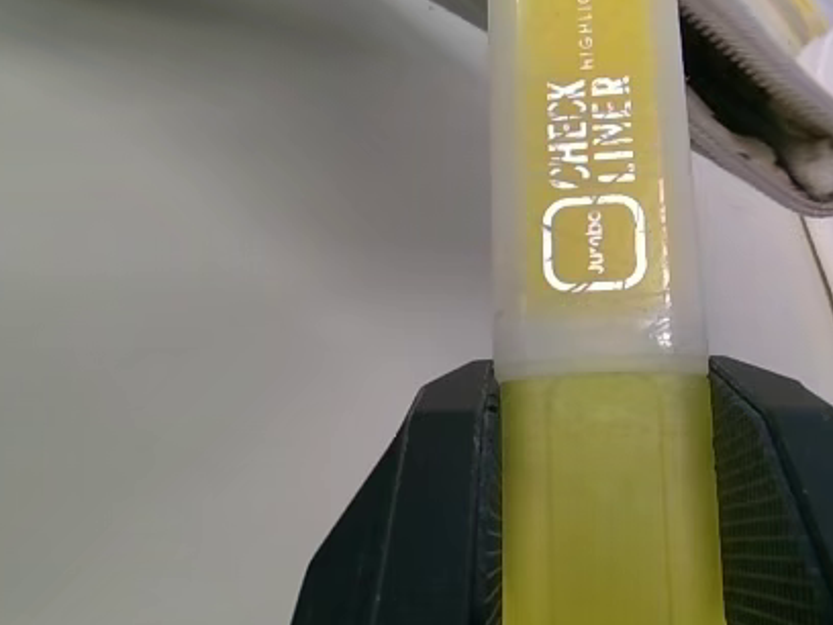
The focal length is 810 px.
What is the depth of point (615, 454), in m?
0.087
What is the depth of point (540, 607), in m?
0.085
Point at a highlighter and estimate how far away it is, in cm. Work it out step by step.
Pixel: (601, 344)
Edges: (494, 275), (696, 269)
Apparent size = √((696 - 494)² + (275 - 269)²) = 202 px
Physical size ≈ 2.3 cm
Distance from the camera = focal length × physical size / apparent size = 810 × 2.3 / 202 = 9.2 cm
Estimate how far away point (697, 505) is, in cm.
8.6
